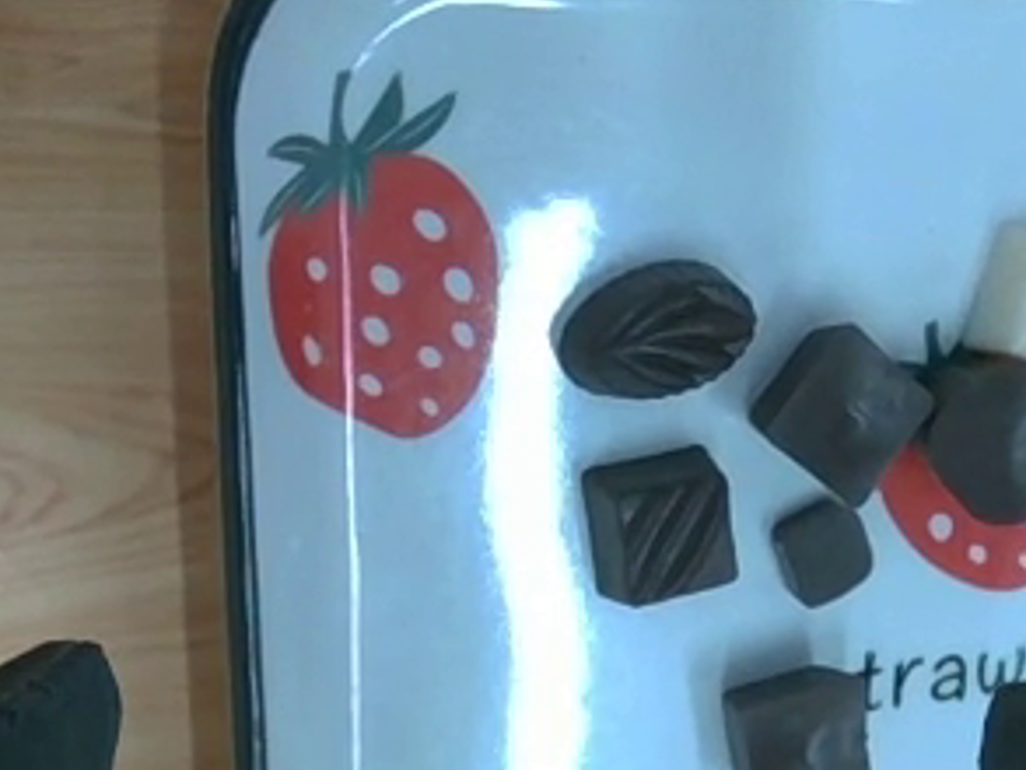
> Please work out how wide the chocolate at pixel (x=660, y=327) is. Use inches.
0.9 in
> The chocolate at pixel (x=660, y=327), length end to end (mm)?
37 mm
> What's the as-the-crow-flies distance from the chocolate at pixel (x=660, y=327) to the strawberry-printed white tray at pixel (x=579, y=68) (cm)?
4.9 cm
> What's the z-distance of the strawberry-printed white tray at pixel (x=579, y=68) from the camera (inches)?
10.7 in
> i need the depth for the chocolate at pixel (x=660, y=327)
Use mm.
278 mm
